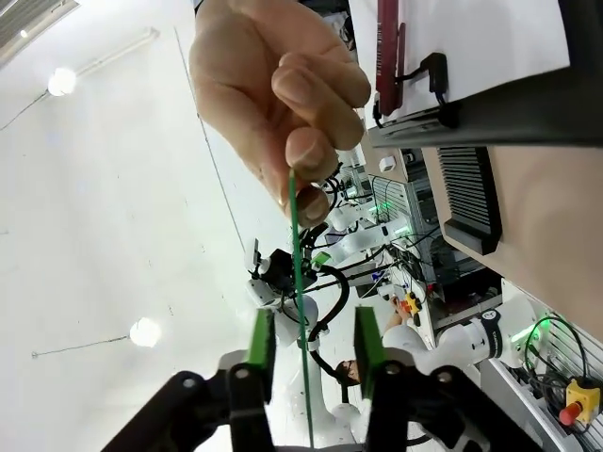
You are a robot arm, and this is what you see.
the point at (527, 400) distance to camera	0.69 m
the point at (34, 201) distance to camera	3.20 m
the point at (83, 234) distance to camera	3.81 m
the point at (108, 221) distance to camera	3.83 m
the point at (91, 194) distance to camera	3.72 m
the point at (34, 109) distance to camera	3.19 m
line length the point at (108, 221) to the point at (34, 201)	1.05 m
